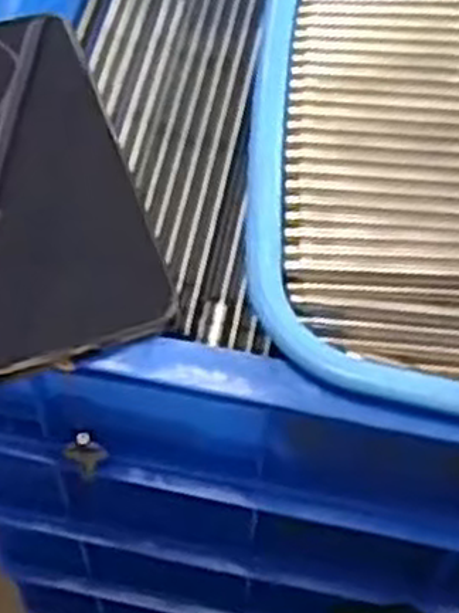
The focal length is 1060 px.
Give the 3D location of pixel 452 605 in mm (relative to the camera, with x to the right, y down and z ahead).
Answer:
(110, 145, 543)

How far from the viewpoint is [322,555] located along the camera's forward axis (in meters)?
0.543

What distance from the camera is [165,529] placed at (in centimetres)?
54.9

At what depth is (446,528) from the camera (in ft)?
1.536

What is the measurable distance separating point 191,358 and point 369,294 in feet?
0.241

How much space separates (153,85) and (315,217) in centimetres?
15.0

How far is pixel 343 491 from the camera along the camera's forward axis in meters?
0.466

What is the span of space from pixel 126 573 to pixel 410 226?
0.307 metres

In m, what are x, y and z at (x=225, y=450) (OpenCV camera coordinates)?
(-0.001, 0.059, 0.455)

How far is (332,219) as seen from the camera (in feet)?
1.357

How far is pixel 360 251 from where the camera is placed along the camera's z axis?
0.408 m

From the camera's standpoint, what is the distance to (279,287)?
0.394 meters

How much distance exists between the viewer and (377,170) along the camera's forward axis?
42.9cm

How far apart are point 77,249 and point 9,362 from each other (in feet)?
0.157

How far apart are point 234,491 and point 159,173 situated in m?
0.150

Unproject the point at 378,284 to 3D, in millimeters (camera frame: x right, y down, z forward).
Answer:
(57, -9, 404)

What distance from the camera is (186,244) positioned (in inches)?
19.12

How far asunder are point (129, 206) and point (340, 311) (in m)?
0.088
